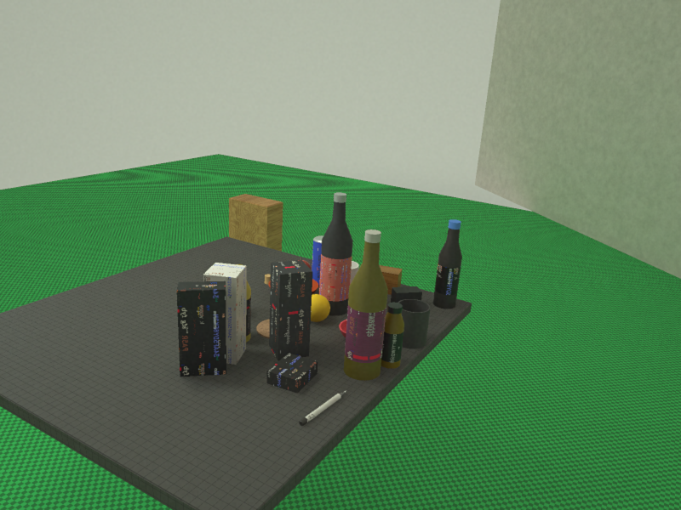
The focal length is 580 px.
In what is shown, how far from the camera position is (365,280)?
110.2 cm

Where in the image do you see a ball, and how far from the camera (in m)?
[319, 308], 1.362 m

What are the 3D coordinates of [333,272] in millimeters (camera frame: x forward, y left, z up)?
(1397, 17, -42)

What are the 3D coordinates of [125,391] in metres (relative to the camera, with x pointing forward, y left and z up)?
(1.077, 0.400, -0.254)

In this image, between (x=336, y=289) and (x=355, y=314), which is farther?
(x=336, y=289)

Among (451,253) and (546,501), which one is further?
(546,501)

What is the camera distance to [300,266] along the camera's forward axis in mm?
1197

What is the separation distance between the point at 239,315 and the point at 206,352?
10.0 centimetres

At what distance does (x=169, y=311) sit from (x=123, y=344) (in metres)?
0.181

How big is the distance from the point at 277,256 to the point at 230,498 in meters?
1.043

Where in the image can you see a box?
(292, 372)

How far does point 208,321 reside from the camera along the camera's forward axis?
1.106 m

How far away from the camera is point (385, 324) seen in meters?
1.189

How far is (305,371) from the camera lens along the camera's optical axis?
112.7 cm

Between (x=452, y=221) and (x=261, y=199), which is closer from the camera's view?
(x=452, y=221)

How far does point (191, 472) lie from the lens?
2.905 ft

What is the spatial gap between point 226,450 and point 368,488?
108.8 cm

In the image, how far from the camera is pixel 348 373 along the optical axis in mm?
1171

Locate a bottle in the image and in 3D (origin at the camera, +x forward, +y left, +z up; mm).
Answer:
(449, 269), at (1478, -277, -36)

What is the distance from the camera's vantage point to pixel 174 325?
52.74 inches
